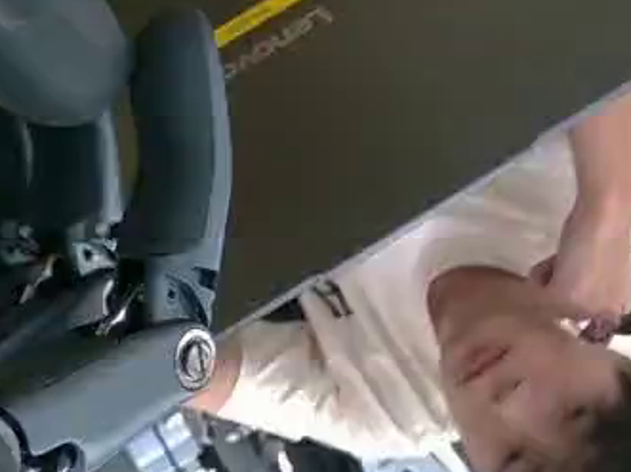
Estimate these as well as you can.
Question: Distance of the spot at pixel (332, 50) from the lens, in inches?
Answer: about 15.2 inches

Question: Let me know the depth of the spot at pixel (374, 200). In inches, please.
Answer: about 13.4 inches

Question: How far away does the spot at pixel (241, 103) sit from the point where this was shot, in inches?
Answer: about 15.0 inches

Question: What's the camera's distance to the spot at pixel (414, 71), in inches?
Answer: about 14.6 inches

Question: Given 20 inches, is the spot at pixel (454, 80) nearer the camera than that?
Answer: yes

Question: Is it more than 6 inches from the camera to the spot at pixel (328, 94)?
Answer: yes

